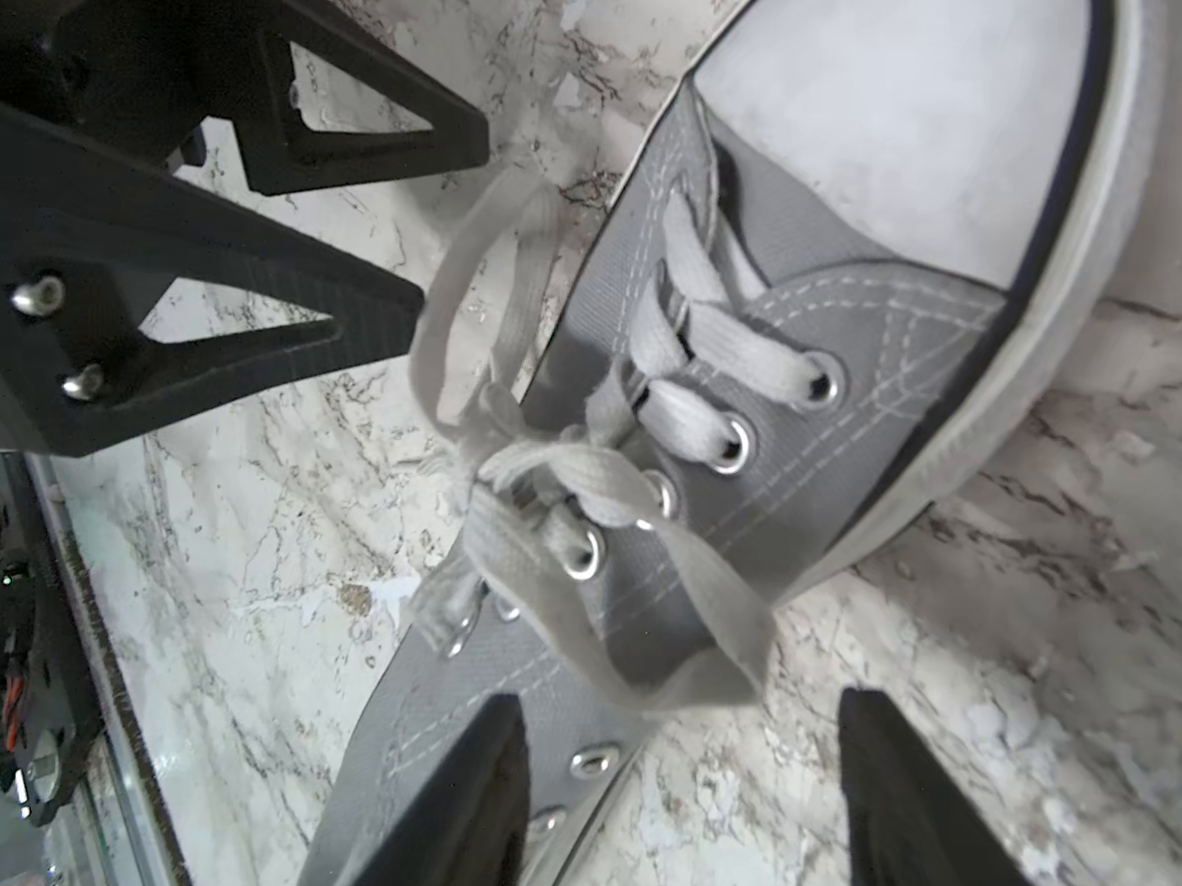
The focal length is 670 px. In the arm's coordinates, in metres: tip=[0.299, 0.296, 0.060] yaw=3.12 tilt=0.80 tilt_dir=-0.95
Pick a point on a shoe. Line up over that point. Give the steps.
Shoe: pixel (852, 262)
Going straight down, the gripper lands at: (720, 705)
Gap right in the picture ~ 0.025 m
Gap up in the picture ~ 0.064 m
Picture right, in the arm's axes = (cos(yaw), sin(yaw)) = (cos(3.12), sin(3.12)) = (-1.000, 0.022)
Picture up, in the arm's axes = (-sin(yaw), cos(yaw)) = (-0.022, -1.000)
Move = gap right * picture right + gap up * picture up = 0.025 * (-1.000, 0.022) + 0.064 * (-0.022, -1.000) = (-0.026, -0.063) m
Target = tip + move = (0.299, 0.296) + (-0.026, -0.063) = (0.273, 0.233) m
Length of the move = sqrt((-0.026)**2 + (-0.063)**2) = 0.068 m
Lined up before moving (within 0.02 m)? 0.068 >= 0.02, so no
